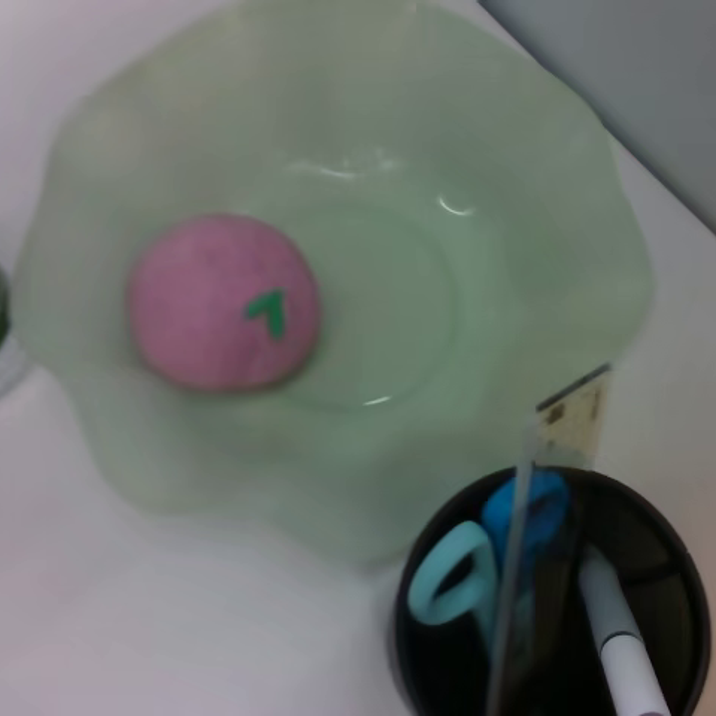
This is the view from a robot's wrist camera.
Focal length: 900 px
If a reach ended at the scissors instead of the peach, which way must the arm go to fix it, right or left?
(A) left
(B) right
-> (A)
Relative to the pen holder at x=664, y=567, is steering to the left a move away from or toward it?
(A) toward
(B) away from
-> (B)
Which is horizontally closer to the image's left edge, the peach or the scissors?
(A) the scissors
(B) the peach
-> (B)
